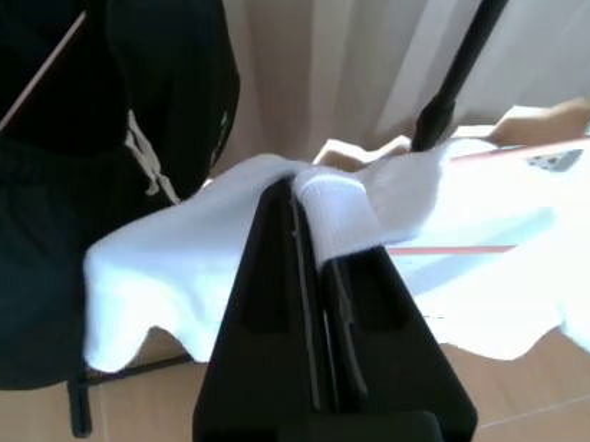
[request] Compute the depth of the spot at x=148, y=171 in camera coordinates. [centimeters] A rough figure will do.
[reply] Roughly 45 centimeters from the viewpoint.
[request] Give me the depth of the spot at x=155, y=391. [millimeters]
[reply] Close to 1132 millimeters.
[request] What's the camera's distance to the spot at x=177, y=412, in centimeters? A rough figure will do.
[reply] Estimated at 112 centimeters.
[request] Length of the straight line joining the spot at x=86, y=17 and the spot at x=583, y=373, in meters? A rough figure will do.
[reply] About 1.28 meters.
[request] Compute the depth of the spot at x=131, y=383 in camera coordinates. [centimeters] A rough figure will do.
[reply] About 114 centimeters.
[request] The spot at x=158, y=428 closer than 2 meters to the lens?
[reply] Yes
